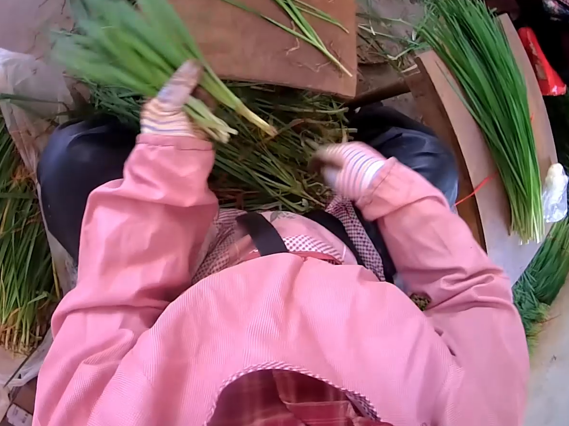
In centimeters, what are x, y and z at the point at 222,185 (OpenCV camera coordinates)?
(-11.9, -5.3, 55.9)

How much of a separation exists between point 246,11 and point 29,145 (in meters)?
0.419

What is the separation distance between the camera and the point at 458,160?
0.468m

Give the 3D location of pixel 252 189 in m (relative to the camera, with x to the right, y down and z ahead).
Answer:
(-0.058, -0.043, 0.534)

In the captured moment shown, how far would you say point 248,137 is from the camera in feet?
1.672

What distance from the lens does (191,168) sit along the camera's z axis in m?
0.275

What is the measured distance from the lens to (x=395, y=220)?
33.2 centimetres

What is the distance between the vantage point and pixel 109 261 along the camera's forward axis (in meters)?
0.241

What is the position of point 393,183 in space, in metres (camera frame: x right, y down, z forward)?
(0.127, -0.034, 0.322)

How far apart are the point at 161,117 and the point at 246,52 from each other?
0.191m

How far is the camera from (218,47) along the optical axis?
35.7 cm

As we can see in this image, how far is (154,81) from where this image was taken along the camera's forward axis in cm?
25.6

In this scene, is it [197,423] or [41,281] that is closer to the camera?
[197,423]

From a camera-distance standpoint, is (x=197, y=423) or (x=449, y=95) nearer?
(x=197, y=423)

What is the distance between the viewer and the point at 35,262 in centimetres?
38.4

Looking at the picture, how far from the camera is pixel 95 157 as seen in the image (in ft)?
0.865

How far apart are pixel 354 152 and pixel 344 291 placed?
0.187 metres

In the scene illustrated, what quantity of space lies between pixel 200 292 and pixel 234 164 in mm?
321

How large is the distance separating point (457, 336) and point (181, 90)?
34.5 centimetres

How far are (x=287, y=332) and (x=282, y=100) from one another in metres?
0.493
